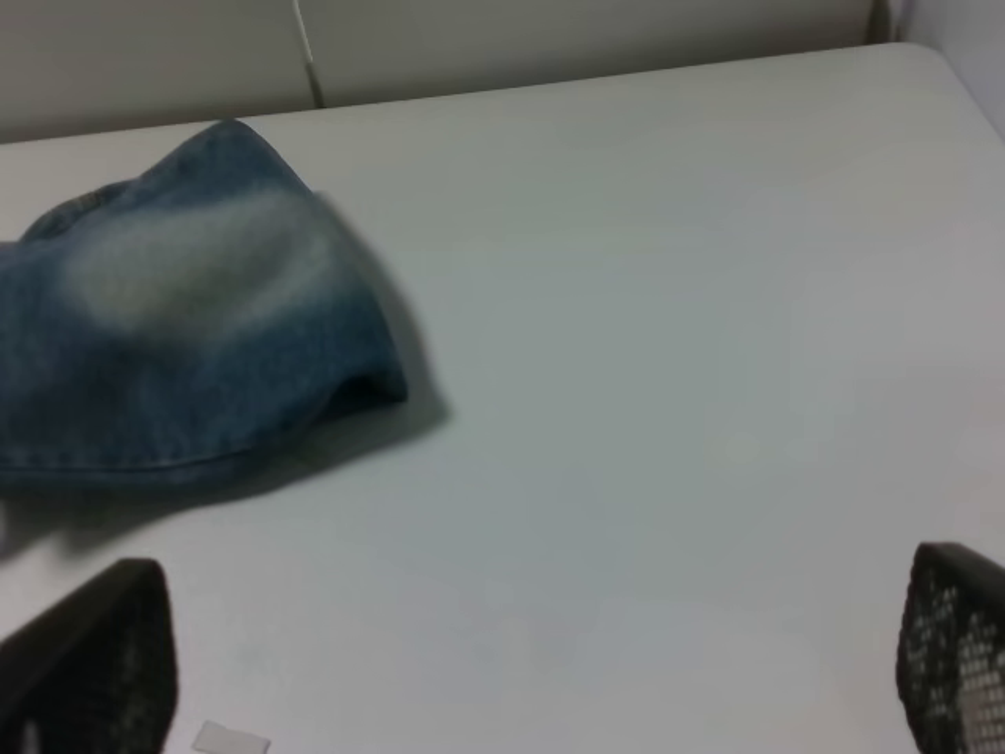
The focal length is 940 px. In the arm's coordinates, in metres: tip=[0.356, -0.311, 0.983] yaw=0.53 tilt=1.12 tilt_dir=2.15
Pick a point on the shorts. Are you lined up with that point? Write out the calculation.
Shorts: at (175, 314)
Where the gripper would land if lowered straight down: below the image
Error right in the image ≈ -0.190 m
Error up in the image ≈ 0.292 m
Image right, in the arm's axes = (cos(yaw), sin(yaw)) = (cos(0.53), sin(0.53)) = (0.863, 0.506)
Image up, in the arm's axes = (-sin(yaw), cos(yaw)) = (-0.506, 0.863)
Move = error right · image right + error up · image up = -0.190 · (0.863, 0.506) + 0.292 · (-0.506, 0.863) = (-0.312, 0.156) m
Target = tip + move = (0.356, -0.311) + (-0.312, 0.156) = (0.044, -0.155) m
Length of the move = √((-0.312)² + 0.156²) = 0.349 m
Lined up (within 0.02 m)? 0.349 ≥ 0.02, so no
